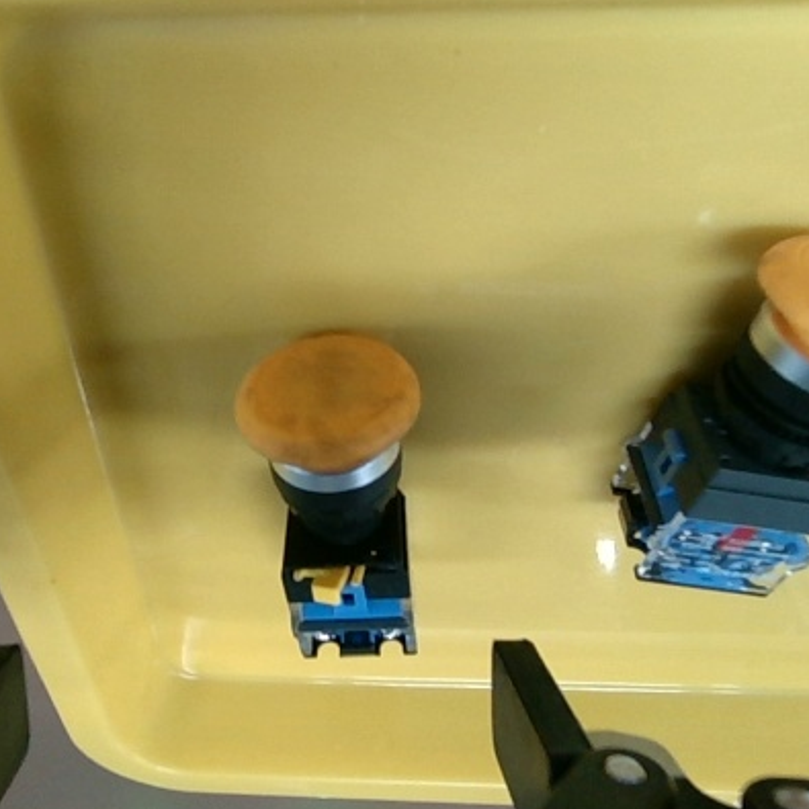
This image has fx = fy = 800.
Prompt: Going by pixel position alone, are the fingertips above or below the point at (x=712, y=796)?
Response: The fingertips appear above the point at (x=712, y=796) in the frame.

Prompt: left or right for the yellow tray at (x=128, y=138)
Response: The yellow tray at (x=128, y=138)? left.

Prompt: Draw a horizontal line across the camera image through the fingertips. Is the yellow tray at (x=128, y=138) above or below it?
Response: The yellow tray at (x=128, y=138) appears above the fingertips in the camera image.

